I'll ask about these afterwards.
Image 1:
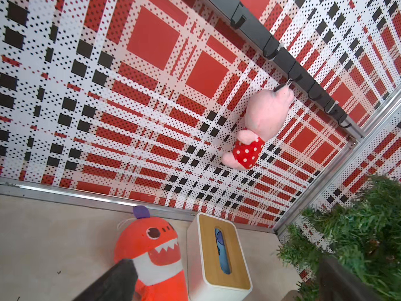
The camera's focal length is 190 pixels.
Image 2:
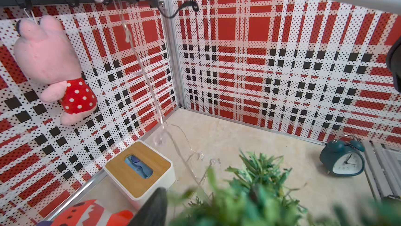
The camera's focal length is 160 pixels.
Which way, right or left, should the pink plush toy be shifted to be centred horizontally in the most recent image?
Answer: Right.
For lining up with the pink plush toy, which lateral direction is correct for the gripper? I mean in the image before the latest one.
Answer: Right.
